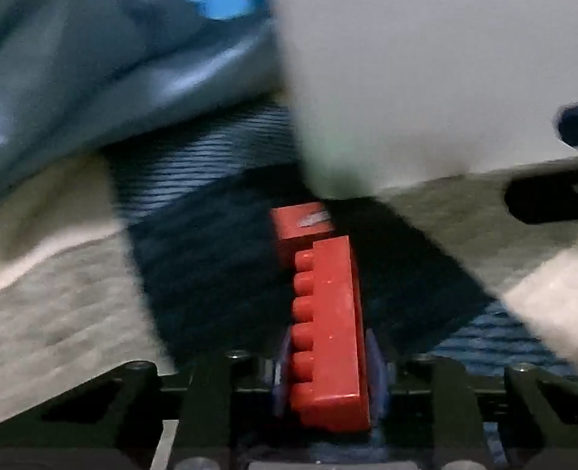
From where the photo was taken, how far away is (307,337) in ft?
0.446

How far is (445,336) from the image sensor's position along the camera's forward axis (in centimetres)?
16.6

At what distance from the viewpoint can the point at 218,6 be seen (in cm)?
19.8

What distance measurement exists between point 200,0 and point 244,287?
5.47 inches

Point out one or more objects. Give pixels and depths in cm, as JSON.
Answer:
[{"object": "small red cube", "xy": [302, 222], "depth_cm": 19.4}, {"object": "long red toy brick", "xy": [330, 330], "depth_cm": 13.4}, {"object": "white plastic tub", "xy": [450, 63], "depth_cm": 18.5}]

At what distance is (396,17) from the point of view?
16.6 centimetres

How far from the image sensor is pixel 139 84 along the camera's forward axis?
0.862 feet

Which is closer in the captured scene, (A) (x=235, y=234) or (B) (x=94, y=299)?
(B) (x=94, y=299)

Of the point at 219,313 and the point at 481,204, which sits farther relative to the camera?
the point at 481,204

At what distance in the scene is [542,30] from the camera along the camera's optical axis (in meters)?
0.171

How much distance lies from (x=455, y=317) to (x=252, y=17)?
0.785ft

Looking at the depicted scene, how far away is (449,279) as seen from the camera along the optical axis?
0.618 feet

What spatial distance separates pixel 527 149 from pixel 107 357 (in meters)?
0.241

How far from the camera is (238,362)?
0.102 meters

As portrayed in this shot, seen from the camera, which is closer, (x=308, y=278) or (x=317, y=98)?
(x=308, y=278)

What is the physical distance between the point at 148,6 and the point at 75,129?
0.290ft

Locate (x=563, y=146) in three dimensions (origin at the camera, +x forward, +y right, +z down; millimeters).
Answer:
(230, 162, -53)

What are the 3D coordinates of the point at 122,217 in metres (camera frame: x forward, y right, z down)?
(0.246, -0.095, -0.010)
